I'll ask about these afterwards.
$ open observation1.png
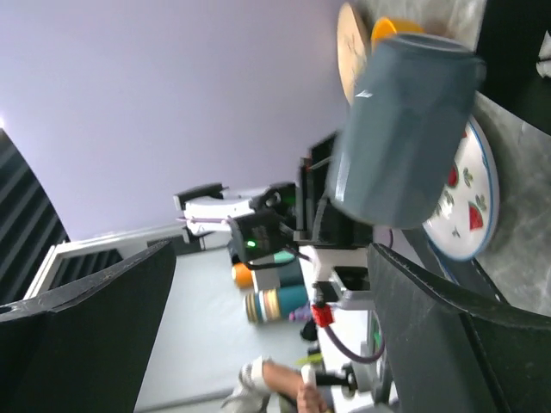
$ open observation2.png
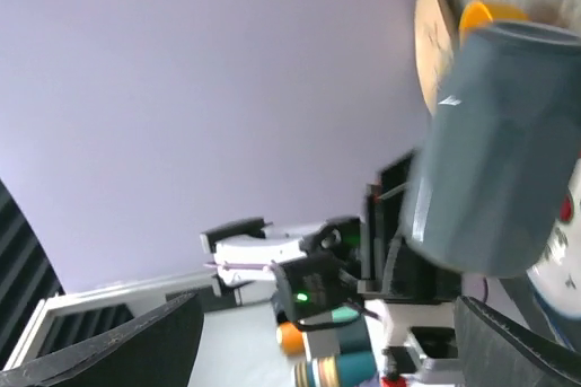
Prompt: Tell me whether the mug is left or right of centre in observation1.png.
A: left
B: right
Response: B

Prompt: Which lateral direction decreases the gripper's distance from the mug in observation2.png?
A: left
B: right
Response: B

